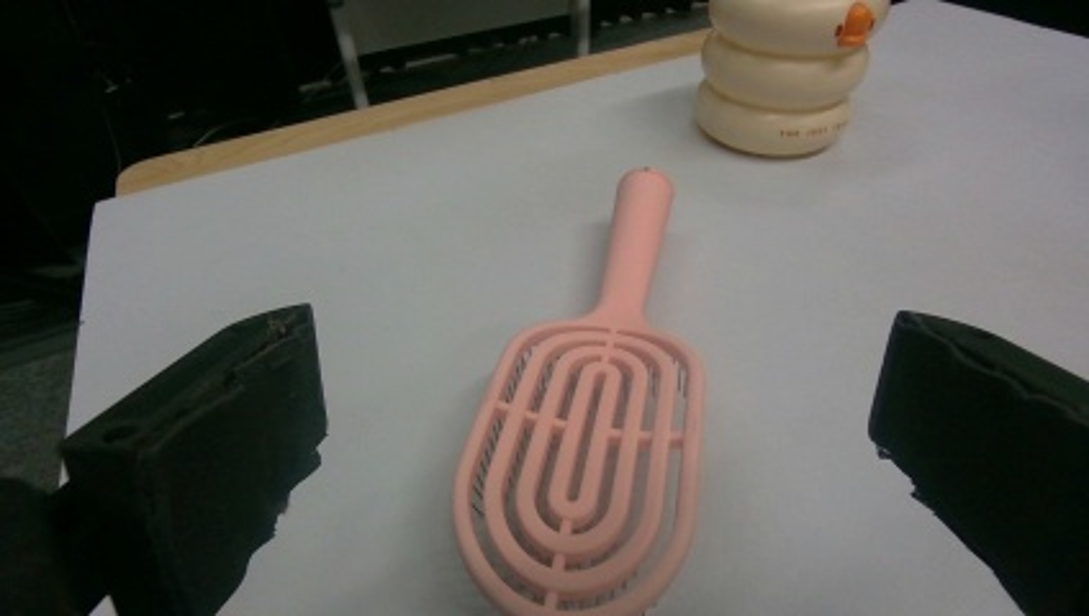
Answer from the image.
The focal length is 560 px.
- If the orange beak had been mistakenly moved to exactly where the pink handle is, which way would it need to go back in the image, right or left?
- Right
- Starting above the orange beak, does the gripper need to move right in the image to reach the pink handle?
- No
